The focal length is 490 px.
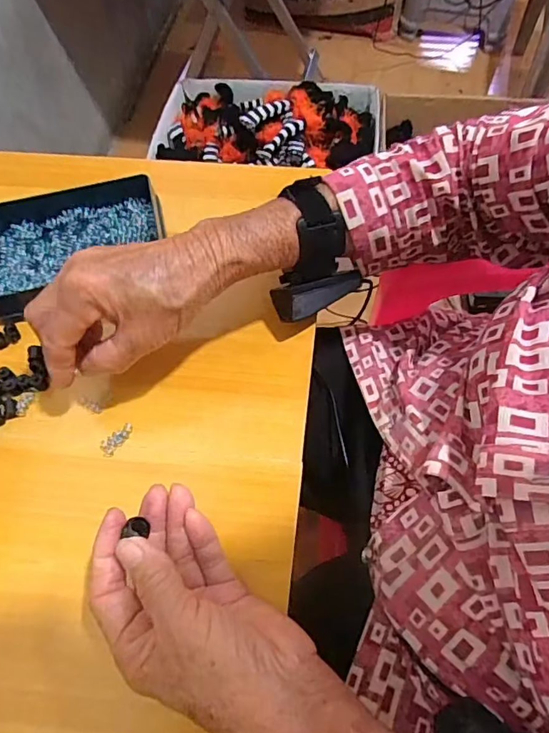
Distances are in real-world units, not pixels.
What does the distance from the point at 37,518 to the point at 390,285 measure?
0.34 m

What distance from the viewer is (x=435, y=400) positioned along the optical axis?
1.137 feet

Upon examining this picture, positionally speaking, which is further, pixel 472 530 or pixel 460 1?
pixel 460 1

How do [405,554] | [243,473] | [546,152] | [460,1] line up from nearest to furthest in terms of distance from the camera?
[546,152]
[405,554]
[243,473]
[460,1]

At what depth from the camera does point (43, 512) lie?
350mm

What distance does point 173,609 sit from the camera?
0.25m

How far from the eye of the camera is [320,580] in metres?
0.47

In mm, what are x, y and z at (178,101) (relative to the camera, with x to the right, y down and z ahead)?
(-182, -506, 947)

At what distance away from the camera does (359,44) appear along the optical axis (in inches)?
56.30

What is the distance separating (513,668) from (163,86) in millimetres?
1650

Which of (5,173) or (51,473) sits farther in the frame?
(5,173)

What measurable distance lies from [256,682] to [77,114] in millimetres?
1177

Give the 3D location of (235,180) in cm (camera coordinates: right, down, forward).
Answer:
(-3.8, -18.4, 48.7)

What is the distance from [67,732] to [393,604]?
20.1 centimetres

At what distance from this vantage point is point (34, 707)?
11.75 inches

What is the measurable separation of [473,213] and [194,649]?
0.32 metres

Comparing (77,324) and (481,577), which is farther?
(77,324)

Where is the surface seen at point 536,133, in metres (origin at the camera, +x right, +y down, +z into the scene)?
(0.158, -0.140, 0.284)

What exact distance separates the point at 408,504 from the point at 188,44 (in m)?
1.82

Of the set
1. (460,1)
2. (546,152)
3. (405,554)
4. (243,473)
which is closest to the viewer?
(546,152)

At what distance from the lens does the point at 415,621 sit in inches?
12.14

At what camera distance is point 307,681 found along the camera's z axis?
24.1 centimetres

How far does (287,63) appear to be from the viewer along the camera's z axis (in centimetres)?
147.5
